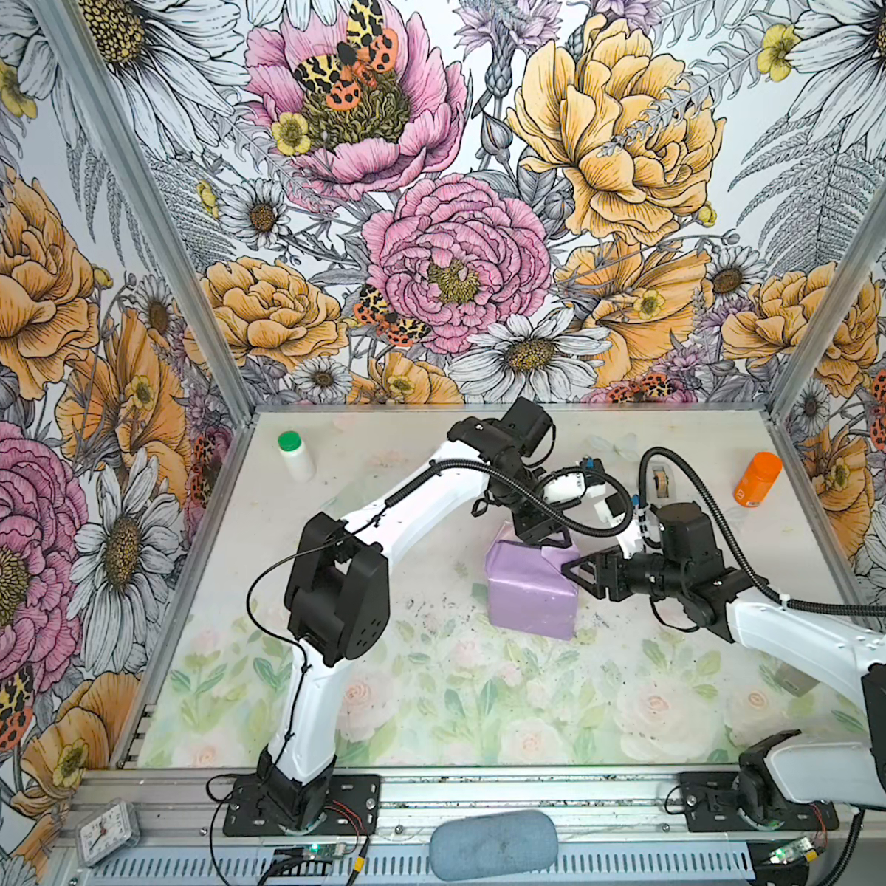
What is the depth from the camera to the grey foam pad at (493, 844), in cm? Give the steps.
True size ≈ 16.2 cm
Edge pixels: (429, 853), (557, 835)
Size in pixels = √((557 - 429)² + (853 - 835)²) = 129 px
Focal length ≈ 560 px
Depth = focal length · true size / size in pixels = 560 · 16.2 / 129 = 70.3 cm
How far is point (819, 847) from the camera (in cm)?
70.9
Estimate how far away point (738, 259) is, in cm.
102.5
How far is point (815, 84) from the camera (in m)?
0.819
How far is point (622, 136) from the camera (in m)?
0.874
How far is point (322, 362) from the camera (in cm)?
119.5
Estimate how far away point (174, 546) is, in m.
1.024
